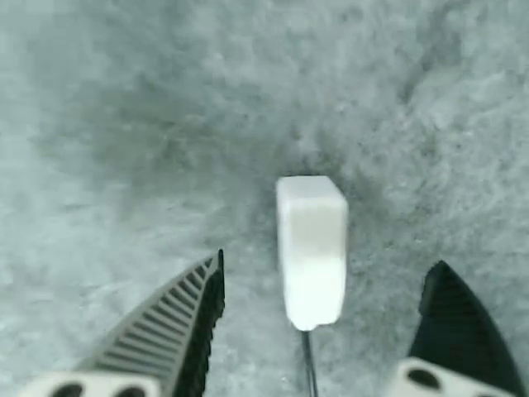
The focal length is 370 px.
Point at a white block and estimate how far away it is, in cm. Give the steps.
Position in the image: (312, 249)
Edges: (311, 176), (316, 325)
Size in pixels = √((316 - 311)² + (325 - 176)²) = 149 px
Physical size ≈ 5.4 cm
Distance from the camera = focal length × physical size / size in pixels = 370 × 5.4 / 149 = 13.4 cm
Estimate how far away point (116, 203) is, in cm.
15.2
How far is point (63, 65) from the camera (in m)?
0.136
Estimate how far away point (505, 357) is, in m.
0.079
